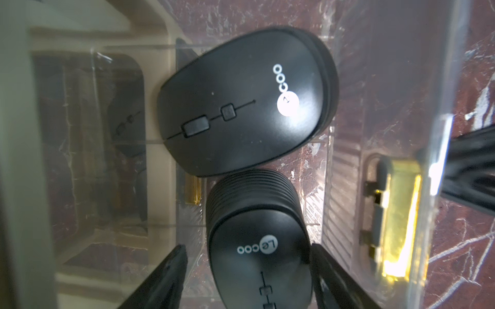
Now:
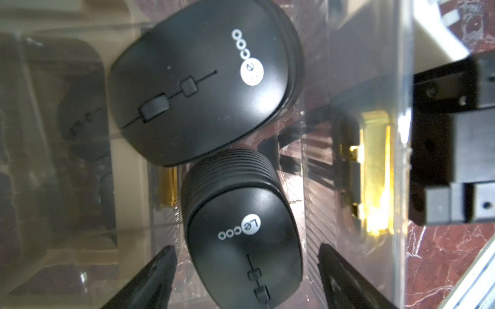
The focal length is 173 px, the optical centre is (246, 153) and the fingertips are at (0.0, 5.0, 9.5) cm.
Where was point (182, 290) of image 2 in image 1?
[200, 287]
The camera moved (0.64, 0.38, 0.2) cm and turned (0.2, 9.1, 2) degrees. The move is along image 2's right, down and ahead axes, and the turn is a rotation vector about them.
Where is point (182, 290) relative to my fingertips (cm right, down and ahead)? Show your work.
Match in image 1: (200, 287)
Lens distortion: small
Corrected for the turn = (200, 287) rotated by (-0.2, -9.1, -2) degrees = (174, 298)
Disparity in x = 174 - 182 = -8 px, too small to triangulate
Estimated depth: about 21.7 cm
Right of the camera: about -8.1 cm
Down from the camera: about 16.1 cm
Offset = (right, down, depth) - fingertips = (-8.1, 16.1, 21.7) - (0.0, 5.0, 9.5) = (-8.1, 11.1, 12.2) cm
Would closing now pinch that exact spot? no
